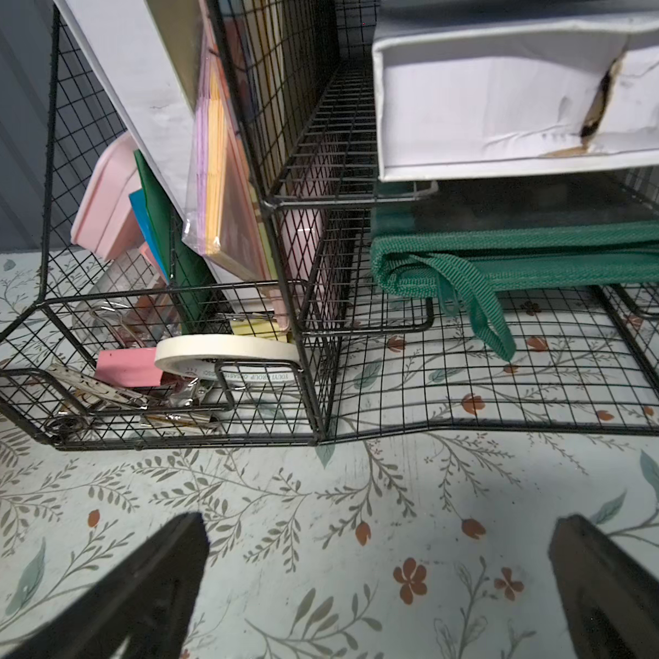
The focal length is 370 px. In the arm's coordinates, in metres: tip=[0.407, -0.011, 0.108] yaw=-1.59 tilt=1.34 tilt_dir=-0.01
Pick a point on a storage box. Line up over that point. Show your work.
Storage box: at (612, 85)
Going straight down, the gripper lands at: (398, 641)
Gap right in the image: about 0.082 m
Gap up in the image: about 0.104 m
Image right, in the arm's axes = (cos(yaw), sin(yaw)) = (cos(-1.59), sin(-1.59)) = (-0.019, -1.000)
Image up, in the arm's axes = (-sin(yaw), cos(yaw)) = (1.000, -0.019)
Move = gap right * image right + gap up * image up = 0.082 * (-0.019, -1.000) + 0.104 * (1.000, -0.019) = (0.102, -0.084) m
New position = tip + move = (0.407, -0.011) + (0.102, -0.084) = (0.509, -0.095) m
Distance to move = sqrt(0.102^2 + (-0.084)^2) = 0.132 m
Lined up before moving (within 0.02 m)? 0.132 >= 0.02, so no
